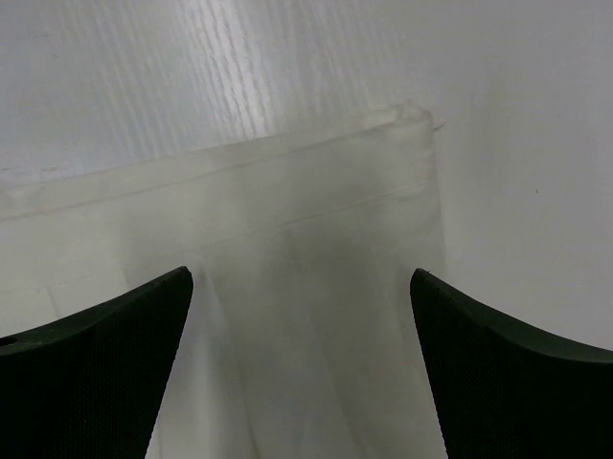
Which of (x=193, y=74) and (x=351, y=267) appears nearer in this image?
(x=193, y=74)

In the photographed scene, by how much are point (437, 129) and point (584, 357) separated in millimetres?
131

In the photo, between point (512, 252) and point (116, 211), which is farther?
point (512, 252)

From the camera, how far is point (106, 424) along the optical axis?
8.9 cm

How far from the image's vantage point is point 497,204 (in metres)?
0.185

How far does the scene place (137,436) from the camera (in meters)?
0.103

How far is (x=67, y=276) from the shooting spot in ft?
0.558

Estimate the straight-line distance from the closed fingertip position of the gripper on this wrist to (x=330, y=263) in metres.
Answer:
0.036

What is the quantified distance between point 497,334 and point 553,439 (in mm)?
22

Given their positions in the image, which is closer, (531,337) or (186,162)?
(531,337)

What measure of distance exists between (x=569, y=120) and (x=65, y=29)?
0.751 ft

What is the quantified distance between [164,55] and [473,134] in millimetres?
143

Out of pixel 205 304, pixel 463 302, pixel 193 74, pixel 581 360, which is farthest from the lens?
pixel 205 304

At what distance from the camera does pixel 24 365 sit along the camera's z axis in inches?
2.51

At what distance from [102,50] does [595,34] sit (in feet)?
0.725

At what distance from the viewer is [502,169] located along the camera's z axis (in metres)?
0.182

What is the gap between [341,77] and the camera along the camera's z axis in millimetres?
166

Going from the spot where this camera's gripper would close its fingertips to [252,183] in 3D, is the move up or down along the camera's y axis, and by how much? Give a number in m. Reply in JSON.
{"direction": "up", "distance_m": 0.039}

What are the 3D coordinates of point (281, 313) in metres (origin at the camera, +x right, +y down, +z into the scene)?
(-0.017, 0.042, 0.184)

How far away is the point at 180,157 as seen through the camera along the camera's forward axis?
0.543 ft

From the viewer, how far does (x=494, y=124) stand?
0.178m

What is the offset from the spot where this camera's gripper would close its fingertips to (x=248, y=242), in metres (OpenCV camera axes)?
(-0.025, -0.012, 0.027)

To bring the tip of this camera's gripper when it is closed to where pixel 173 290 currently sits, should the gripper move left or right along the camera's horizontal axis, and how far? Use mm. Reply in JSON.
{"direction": "left", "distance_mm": 43}

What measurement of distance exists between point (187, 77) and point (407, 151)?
4.06 inches

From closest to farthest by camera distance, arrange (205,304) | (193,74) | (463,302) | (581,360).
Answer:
(581,360), (463,302), (193,74), (205,304)

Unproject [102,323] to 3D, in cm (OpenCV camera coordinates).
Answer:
(-5.0, 2.3, 8.8)

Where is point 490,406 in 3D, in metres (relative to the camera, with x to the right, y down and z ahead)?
(0.038, 0.039, 0.080)
